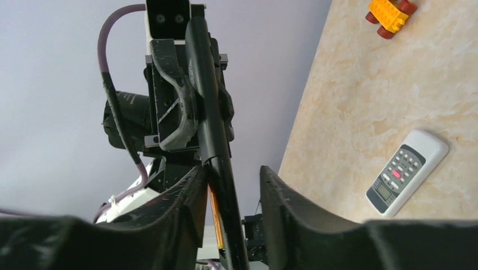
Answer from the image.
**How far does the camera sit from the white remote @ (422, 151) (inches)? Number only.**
13

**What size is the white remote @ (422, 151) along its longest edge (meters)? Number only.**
0.13

